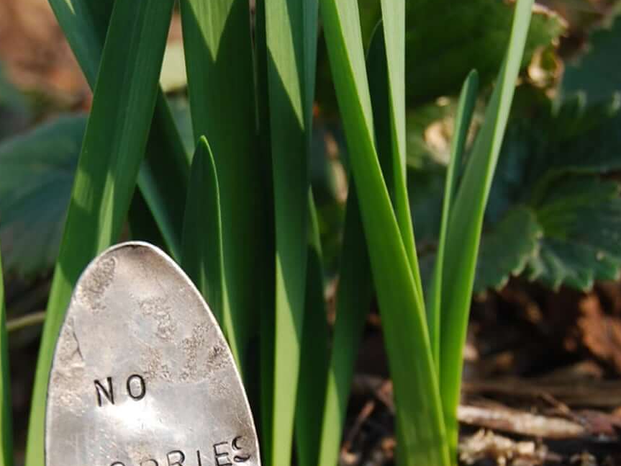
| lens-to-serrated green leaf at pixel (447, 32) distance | 34.4 centimeters. |
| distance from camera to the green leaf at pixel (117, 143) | 26.8 centimeters. |
